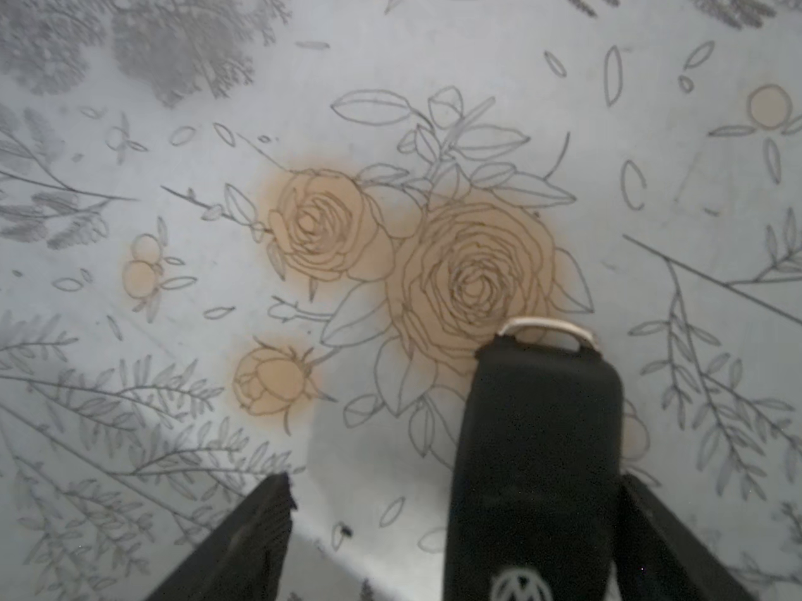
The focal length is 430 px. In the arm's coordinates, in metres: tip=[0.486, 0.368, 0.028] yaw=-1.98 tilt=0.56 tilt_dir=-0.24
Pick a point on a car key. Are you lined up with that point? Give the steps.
Car key: pixel (536, 467)
Going straight down, the gripper lands at: (451, 499)
Offset right in the picture ~ 0.017 m
Offset up in the picture ~ 0.013 m
Picture right, in the arm's axes = (cos(yaw), sin(yaw)) = (cos(-1.98), sin(-1.98)) = (-0.398, -0.917)
Picture up, in the arm's axes = (-sin(yaw), cos(yaw)) = (0.917, -0.398)
Move = offset right * picture right + offset up * picture up = 0.017 * (-0.398, -0.917) + 0.013 * (0.917, -0.398) = (0.005, -0.021) m
Target = tip + move = (0.486, 0.368) + (0.005, -0.021) = (0.491, 0.347) m
Distance to move = sqrt(0.005**2 + (-0.021)**2) = 0.022 m
Lined up (within 0.02 m)? 0.022 >= 0.02, so no
